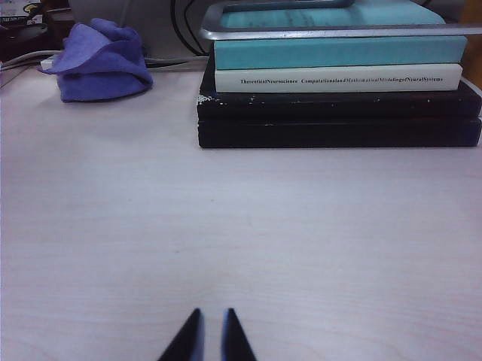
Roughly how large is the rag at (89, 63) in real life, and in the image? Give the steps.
True size ≈ 12.1 cm
Edge pixels: (53, 74), (141, 49)
Apparent size = √((141 − 53)² + (74 − 49)²) = 91 px
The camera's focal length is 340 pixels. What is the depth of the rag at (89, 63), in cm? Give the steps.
Distance = focal length × true size / apparent size = 340 × 12.1 / 91 = 45.2 cm
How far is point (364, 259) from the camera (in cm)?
24.9
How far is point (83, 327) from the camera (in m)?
0.214
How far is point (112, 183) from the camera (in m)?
0.327
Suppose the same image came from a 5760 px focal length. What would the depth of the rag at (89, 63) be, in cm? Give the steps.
Distance = focal length × true size / apparent size = 5760 × 12.1 / 91 = 765.9 cm
